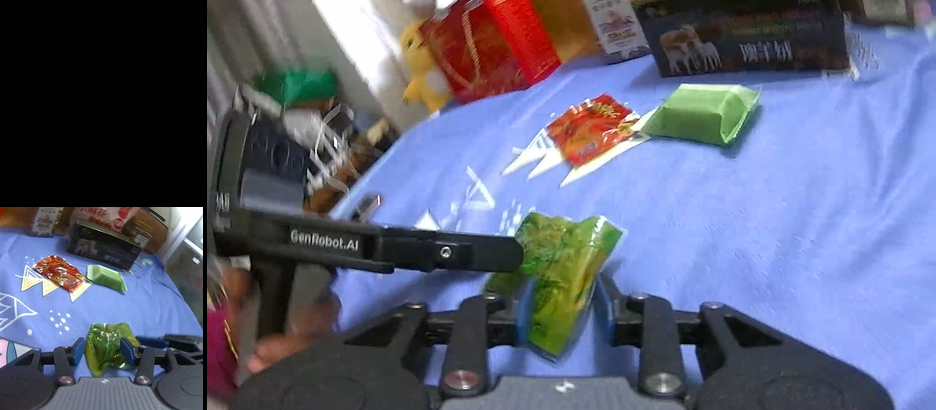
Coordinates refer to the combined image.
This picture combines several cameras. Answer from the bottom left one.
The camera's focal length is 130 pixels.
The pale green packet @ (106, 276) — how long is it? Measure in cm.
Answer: 9.2 cm
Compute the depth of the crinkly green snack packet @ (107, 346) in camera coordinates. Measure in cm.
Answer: 14.9 cm
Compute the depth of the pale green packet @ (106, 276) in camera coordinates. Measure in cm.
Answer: 26.5 cm
